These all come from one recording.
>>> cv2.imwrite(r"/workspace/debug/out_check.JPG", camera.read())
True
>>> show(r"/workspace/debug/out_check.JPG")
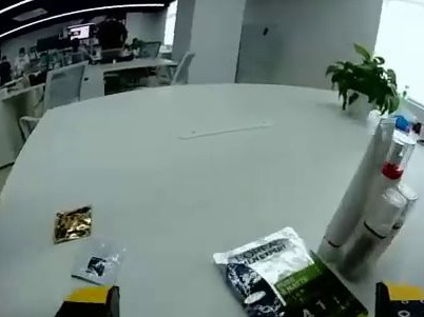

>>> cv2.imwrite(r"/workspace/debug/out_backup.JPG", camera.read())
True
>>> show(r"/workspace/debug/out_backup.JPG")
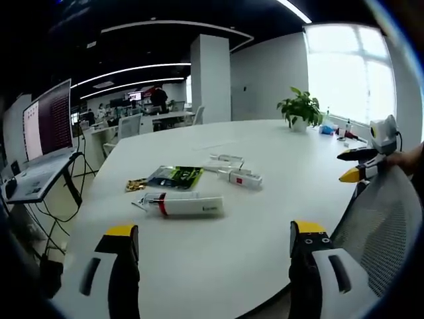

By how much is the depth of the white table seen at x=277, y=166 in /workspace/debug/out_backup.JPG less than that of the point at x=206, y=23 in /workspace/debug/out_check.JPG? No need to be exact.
82 in
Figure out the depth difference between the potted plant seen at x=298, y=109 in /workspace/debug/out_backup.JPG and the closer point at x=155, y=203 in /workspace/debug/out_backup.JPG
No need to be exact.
23 in
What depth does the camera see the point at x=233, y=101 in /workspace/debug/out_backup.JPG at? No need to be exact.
152 in
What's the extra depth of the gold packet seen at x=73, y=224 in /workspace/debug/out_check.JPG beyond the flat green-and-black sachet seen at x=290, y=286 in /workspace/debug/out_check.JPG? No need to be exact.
3 in
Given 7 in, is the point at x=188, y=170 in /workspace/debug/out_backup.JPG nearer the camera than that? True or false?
False
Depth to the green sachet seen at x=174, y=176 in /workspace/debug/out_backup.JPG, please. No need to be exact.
16 in
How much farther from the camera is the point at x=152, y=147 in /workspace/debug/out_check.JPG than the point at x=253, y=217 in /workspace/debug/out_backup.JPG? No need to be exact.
9 in
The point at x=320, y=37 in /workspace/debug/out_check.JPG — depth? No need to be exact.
93 in
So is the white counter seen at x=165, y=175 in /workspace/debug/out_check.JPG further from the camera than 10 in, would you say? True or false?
True
